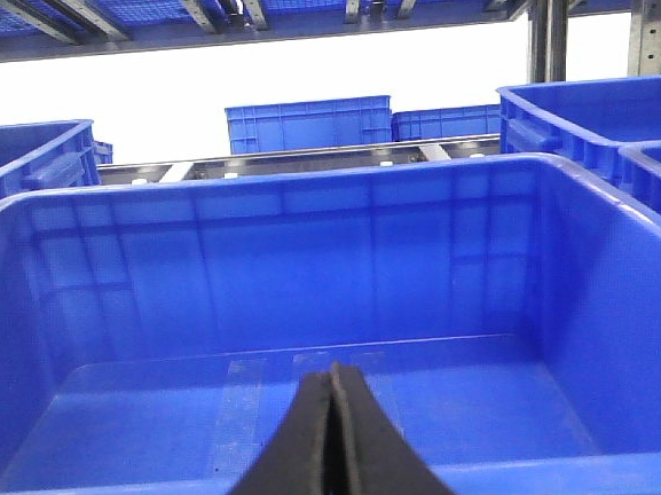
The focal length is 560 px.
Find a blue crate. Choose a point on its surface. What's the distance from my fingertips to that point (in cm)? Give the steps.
Where the fingertips would meet: pixel (334, 413), depth ≈ 11.7 cm
Blue crate: pixel (353, 122), depth ≈ 148.1 cm
Forward = object depth - fingertip depth = 148.1 - 11.7 = 136.4 cm
Right of the fingertips ≈ 8.3 cm
Down from the fingertips ≈ -39.0 cm
Straight-line distance = √(forward² + right² + down²) = √(136.4² + 8.3² + (-39.0)²) = 142.1 cm
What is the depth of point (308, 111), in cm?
147.4
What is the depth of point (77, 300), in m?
0.475
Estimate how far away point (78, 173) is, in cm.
68.3
